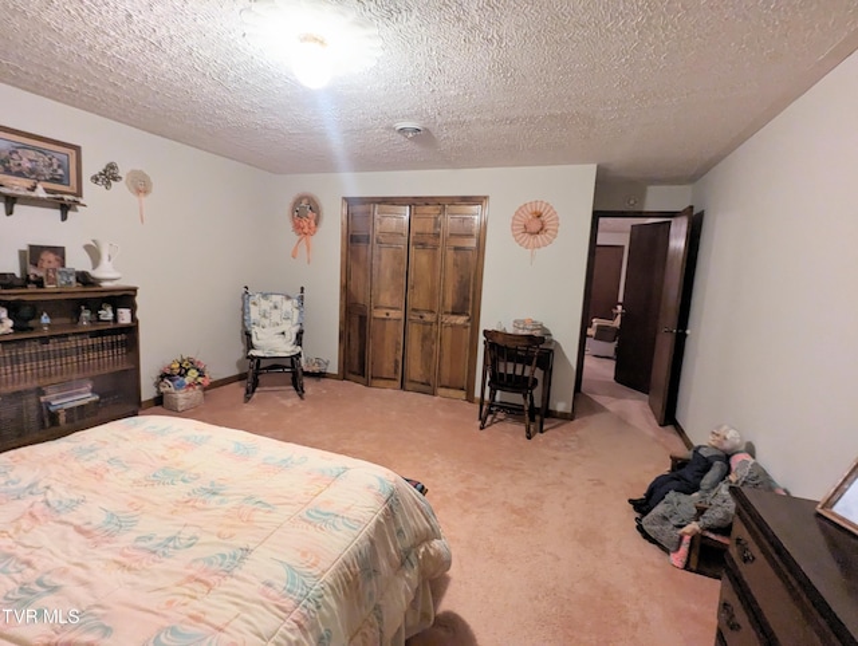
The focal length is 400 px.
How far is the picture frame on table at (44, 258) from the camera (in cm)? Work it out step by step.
Edges: (28, 260), (65, 260)
True size ≈ 25.1 cm
Size in pixels = 65 - 28 = 37 px
Distance = focal length · true size / size in pixels = 400 · 25.1 / 37 = 271.4 cm
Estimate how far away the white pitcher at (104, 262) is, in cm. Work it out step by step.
Edges: (103, 240), (103, 285)
True size ≈ 33.5 cm
Size in pixels = 285 - 240 = 45 px
Distance = focal length · true size / size in pixels = 400 · 33.5 / 45 = 297.8 cm
